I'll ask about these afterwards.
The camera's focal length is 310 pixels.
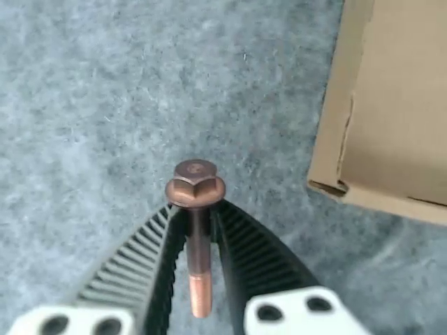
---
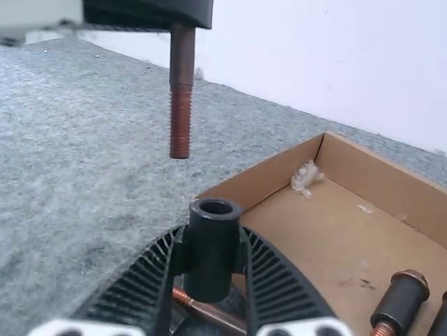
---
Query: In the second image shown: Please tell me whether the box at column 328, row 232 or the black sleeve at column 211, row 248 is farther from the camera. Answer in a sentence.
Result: The farther one is the box.
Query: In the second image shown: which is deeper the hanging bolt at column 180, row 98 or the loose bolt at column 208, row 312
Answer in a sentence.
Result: The more distant is the loose bolt.
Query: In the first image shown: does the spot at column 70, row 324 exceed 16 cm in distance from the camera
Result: No.
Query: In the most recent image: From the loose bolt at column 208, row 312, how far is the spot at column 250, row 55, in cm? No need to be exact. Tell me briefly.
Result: roughly 39 cm
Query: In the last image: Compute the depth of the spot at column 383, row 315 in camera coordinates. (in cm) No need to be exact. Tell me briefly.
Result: Maybe 16 cm.
